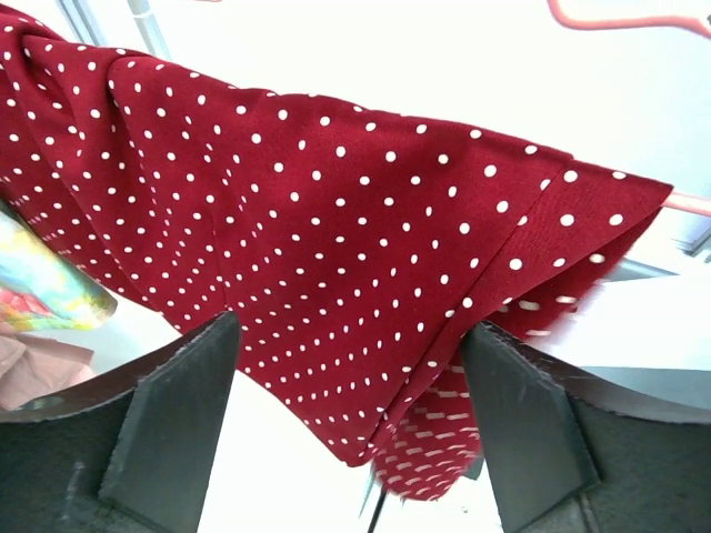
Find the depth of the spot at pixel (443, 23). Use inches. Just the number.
19.8
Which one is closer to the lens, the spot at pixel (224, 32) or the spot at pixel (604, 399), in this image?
spot at pixel (604, 399)
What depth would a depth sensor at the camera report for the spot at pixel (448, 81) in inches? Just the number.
21.8
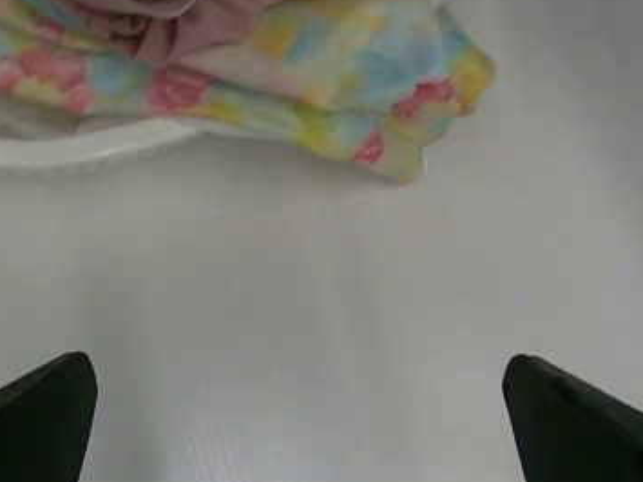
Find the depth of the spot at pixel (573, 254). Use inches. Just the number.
18.2
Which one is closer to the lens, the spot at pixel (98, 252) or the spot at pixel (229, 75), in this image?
spot at pixel (229, 75)
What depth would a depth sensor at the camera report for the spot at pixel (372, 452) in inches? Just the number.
15.0
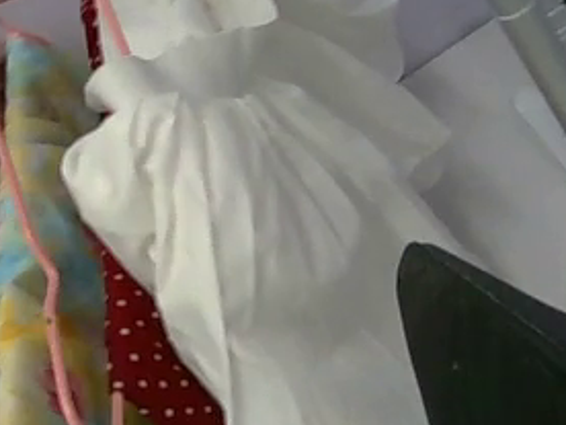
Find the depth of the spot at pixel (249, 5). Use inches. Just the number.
16.9
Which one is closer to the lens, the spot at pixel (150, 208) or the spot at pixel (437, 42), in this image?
spot at pixel (150, 208)
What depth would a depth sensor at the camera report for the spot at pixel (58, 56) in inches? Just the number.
23.7
